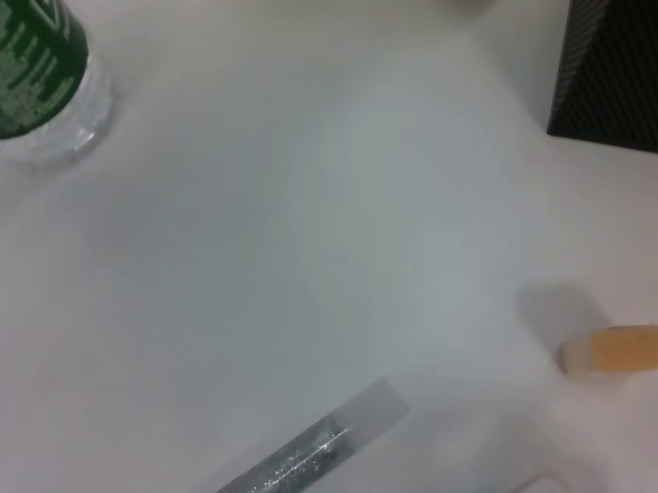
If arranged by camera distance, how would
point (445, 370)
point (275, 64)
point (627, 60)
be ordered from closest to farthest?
point (627, 60) → point (445, 370) → point (275, 64)

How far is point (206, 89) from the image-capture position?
0.246 m

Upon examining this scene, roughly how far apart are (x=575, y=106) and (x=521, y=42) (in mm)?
46

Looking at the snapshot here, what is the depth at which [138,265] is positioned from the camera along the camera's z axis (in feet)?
0.751

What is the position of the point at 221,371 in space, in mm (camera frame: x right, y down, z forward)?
(-39, 43, 215)

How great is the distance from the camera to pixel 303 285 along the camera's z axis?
0.724 feet

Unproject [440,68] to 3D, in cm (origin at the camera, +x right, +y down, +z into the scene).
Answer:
(4.0, -6.9, 23.9)

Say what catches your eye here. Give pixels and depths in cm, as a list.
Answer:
- glue stick (308, 452): 20.3 cm

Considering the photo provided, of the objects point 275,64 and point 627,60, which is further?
point 275,64

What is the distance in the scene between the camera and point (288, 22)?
251 millimetres

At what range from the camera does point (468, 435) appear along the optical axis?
202 mm

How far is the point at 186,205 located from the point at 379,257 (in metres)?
0.075

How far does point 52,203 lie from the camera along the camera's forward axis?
23.9 cm

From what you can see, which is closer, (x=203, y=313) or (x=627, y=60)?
(x=627, y=60)

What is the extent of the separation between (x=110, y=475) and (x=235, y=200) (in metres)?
0.103

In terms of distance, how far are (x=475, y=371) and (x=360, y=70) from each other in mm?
121

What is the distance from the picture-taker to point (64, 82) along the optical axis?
21.1 cm

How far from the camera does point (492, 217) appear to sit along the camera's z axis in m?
0.221
